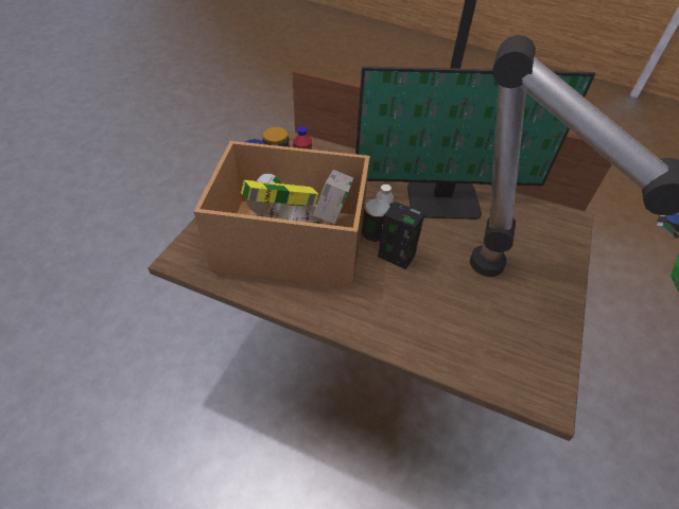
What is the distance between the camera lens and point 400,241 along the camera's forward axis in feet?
4.052

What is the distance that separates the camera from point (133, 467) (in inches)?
62.87

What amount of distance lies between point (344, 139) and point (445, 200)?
22.52 inches

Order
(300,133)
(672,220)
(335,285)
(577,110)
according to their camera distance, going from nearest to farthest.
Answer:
(577,110)
(672,220)
(335,285)
(300,133)

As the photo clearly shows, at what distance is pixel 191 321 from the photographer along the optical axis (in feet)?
6.572

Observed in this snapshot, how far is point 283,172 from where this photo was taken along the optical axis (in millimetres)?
1353

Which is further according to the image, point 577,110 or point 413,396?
point 413,396

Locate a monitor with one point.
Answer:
[449,134]

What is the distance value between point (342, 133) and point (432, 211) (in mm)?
596

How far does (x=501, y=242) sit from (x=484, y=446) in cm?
89.2

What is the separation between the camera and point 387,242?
49.75 inches

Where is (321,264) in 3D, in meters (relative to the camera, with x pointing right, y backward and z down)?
(-0.045, -1.189, 0.026)

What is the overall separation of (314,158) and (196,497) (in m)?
1.189

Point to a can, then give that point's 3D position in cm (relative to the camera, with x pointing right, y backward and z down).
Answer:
(373, 218), at (9.7, -129.5, -10.0)

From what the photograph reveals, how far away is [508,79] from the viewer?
90.5cm

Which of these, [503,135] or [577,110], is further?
[503,135]

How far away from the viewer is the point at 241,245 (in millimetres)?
1178

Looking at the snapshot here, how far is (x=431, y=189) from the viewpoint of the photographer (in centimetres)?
152.1

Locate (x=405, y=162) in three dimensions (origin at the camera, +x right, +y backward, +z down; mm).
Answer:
(198, -1383, -274)
